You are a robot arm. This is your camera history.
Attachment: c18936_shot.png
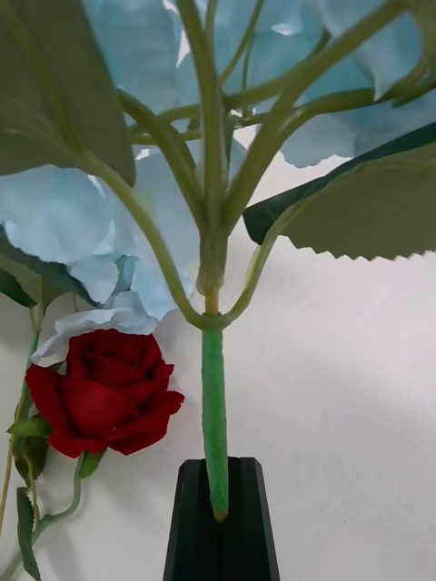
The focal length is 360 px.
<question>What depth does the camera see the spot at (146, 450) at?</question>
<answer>About 24.5 cm.</answer>
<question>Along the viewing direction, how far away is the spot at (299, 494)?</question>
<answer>About 21.7 cm.</answer>
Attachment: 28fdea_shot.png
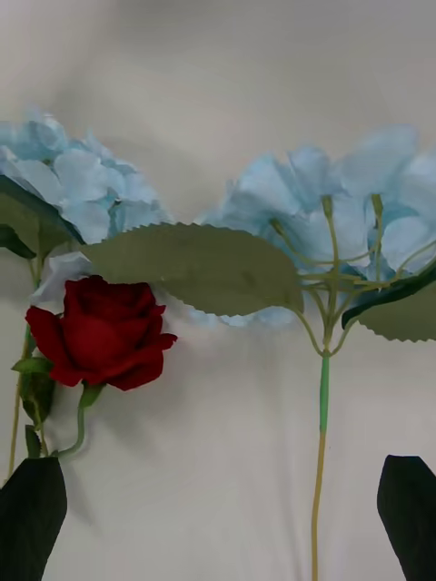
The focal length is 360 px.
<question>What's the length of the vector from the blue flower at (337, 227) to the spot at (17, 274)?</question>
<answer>About 27.4 cm.</answer>
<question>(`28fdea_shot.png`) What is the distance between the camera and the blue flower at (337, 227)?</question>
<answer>About 14.9 cm.</answer>
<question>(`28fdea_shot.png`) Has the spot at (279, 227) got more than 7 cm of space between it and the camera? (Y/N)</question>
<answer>Y.</answer>
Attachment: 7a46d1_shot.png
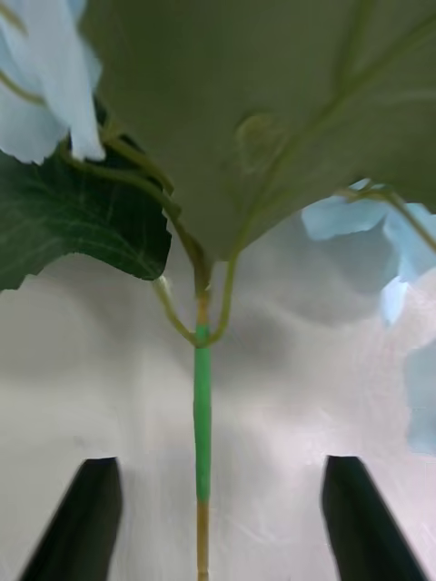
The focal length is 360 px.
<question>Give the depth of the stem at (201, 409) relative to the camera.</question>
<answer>About 11.9 cm.</answer>
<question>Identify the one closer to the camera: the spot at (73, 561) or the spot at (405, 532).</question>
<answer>The spot at (73, 561).</answer>
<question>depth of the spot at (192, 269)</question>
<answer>About 11.8 cm.</answer>
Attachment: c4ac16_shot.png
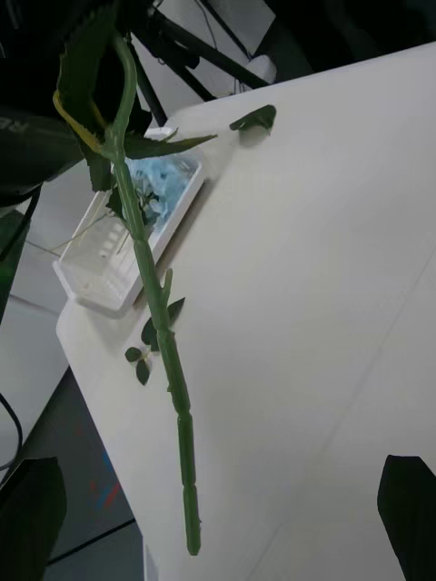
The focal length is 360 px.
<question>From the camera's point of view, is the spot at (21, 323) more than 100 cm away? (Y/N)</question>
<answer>Y.</answer>
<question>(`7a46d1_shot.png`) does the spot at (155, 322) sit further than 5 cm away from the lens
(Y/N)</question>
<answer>Y.</answer>
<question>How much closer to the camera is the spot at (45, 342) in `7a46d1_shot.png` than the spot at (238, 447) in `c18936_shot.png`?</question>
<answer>11.7 cm.</answer>
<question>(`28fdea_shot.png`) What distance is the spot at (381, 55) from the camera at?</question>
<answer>About 25.9 cm.</answer>
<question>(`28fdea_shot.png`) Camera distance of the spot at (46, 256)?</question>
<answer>About 28.5 cm.</answer>
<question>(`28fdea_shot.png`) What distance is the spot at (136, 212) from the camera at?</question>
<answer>About 23.9 cm.</answer>
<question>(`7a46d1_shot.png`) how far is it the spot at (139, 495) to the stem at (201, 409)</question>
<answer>About 3.5 cm.</answer>
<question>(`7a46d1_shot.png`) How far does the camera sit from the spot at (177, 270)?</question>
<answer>About 11.8 cm.</answer>
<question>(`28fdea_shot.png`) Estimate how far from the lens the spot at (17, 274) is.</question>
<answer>About 30.8 cm.</answer>
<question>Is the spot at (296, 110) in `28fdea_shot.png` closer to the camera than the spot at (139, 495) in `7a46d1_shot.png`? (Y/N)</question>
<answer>N.</answer>
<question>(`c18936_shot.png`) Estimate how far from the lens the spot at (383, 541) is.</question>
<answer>About 20.2 cm.</answer>
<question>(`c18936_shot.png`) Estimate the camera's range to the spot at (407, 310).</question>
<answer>About 22.7 cm.</answer>
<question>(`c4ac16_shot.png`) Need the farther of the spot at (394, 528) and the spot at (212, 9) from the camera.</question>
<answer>The spot at (212, 9).</answer>
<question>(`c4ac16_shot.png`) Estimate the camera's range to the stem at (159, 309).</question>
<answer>About 13.4 cm.</answer>
